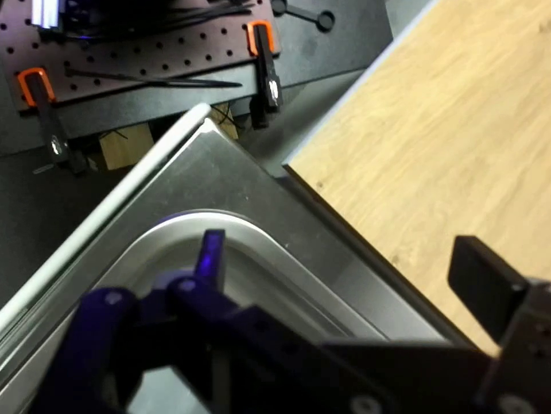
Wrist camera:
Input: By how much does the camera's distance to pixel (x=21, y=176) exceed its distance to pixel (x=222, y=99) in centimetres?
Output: 67.8 cm
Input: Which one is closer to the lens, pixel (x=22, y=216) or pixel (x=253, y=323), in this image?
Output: Pixel (x=253, y=323)
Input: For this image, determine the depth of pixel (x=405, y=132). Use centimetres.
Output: 48.4 cm
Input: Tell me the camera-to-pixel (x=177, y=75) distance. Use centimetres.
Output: 49.4 cm
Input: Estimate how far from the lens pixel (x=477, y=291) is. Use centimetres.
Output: 14.4 cm
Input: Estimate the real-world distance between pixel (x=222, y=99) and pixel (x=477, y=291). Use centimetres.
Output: 42.8 cm
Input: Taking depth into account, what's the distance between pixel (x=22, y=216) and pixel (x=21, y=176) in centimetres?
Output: 11.8 cm
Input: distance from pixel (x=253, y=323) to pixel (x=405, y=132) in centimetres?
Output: 43.4 cm
